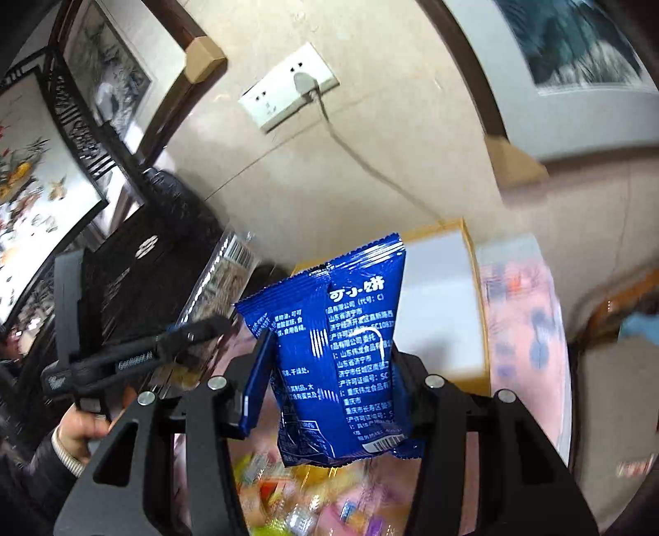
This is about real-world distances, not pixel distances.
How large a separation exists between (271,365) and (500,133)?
0.373m

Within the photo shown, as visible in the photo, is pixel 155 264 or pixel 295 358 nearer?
pixel 295 358

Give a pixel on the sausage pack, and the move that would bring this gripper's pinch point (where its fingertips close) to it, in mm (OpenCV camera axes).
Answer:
(222, 280), offset (-93, -27, 81)

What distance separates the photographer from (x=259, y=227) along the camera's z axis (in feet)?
2.026

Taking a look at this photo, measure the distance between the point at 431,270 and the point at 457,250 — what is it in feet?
0.161

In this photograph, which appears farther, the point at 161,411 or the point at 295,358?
the point at 295,358

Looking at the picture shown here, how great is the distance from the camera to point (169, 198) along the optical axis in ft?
1.673

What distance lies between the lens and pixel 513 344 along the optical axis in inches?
10.63

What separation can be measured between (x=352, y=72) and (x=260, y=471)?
623 millimetres

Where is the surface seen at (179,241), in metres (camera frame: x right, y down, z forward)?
(-0.387, -0.074, 0.582)

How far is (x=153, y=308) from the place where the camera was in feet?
1.638

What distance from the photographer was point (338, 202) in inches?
19.22

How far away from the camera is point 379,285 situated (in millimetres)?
102

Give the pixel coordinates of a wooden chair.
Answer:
(609,313)

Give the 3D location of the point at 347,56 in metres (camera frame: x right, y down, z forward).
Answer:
(0.029, -0.314, 0.274)

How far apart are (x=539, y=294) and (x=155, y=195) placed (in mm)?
823

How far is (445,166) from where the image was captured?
35.8 cm

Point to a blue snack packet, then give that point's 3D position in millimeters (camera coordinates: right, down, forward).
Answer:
(346, 363), at (8, 38, 99)

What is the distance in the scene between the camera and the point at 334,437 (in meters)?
0.097

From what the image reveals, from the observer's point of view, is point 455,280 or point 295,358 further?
point 455,280
